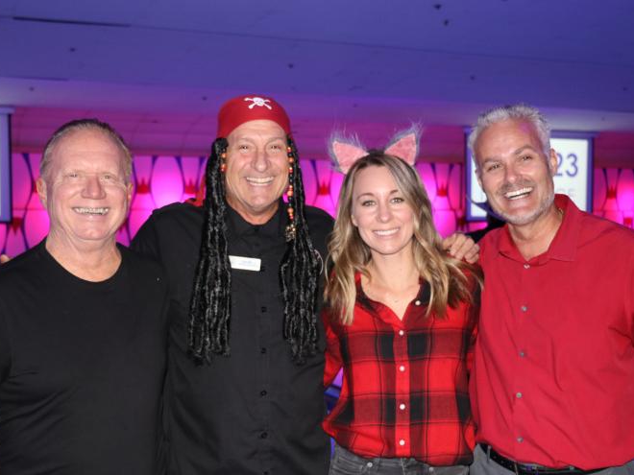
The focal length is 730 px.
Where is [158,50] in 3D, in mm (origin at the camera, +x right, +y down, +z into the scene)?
(-1360, -1612, 6240)

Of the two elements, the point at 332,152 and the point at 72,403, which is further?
the point at 332,152

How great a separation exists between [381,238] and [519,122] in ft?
1.73

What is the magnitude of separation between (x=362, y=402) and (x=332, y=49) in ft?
15.7

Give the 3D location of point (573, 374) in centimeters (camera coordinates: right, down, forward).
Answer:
(67, 36, 191)

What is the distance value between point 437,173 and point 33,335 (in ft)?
41.4

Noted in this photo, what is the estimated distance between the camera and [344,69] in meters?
7.05

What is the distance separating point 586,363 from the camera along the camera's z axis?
75.0 inches

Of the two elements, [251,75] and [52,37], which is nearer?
[52,37]

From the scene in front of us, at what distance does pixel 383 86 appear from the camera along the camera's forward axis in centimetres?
783

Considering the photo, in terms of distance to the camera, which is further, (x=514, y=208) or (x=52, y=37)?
(x=52, y=37)

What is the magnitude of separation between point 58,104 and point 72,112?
0.85 m

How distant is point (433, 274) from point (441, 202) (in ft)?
39.1

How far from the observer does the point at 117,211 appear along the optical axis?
1.82 m

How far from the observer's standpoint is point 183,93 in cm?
832

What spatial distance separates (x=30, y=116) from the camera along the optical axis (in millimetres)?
9909

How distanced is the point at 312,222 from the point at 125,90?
626 centimetres

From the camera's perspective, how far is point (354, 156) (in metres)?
2.46

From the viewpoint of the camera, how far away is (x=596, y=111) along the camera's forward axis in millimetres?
10193

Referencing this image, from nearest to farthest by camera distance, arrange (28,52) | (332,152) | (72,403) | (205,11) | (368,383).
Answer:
(72,403)
(368,383)
(332,152)
(205,11)
(28,52)

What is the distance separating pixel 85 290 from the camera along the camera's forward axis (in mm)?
1787

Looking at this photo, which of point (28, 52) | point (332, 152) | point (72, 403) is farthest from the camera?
point (28, 52)

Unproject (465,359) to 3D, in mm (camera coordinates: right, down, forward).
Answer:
(435, 358, 2128)
